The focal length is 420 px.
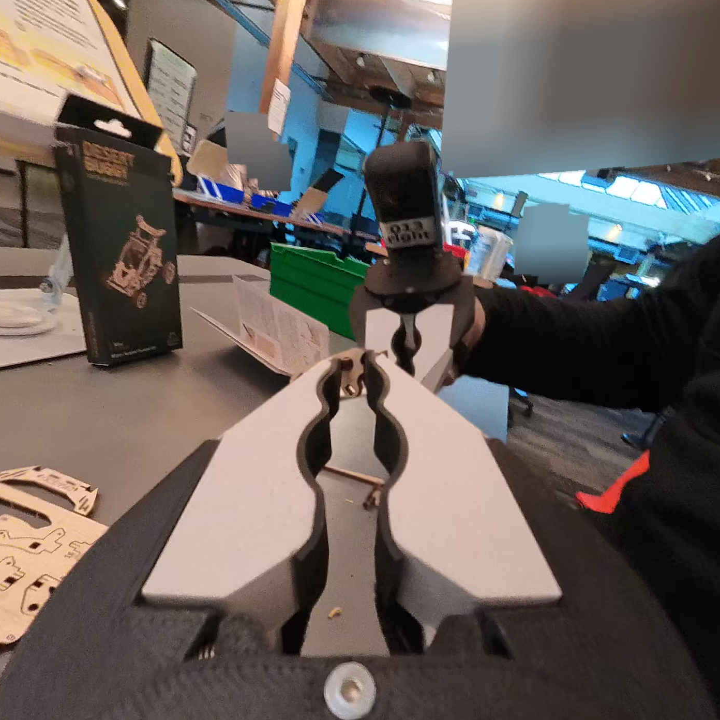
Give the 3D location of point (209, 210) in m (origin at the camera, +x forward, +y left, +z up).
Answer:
(2.803, 0.978, 0.952)

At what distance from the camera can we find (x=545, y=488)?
0.08 metres

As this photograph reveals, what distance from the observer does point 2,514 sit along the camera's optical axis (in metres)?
0.20

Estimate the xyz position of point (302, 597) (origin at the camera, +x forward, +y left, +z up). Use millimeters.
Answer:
(69, 10, -42)

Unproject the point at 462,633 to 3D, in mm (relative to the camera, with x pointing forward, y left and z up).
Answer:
(54, -14, -38)

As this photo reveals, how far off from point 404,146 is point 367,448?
229 millimetres

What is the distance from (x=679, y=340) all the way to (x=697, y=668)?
0.28 meters

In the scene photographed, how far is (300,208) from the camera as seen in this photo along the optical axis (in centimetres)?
397.5

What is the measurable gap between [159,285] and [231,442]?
361 mm

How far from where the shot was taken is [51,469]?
227 mm

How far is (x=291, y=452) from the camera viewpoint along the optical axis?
8.9 centimetres

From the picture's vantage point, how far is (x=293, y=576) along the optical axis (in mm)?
65

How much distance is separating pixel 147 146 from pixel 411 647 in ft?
1.47

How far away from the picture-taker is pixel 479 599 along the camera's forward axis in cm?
5.9

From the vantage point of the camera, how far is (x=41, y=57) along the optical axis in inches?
14.80

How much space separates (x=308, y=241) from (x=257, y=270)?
141.39 inches

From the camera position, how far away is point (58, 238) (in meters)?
3.84
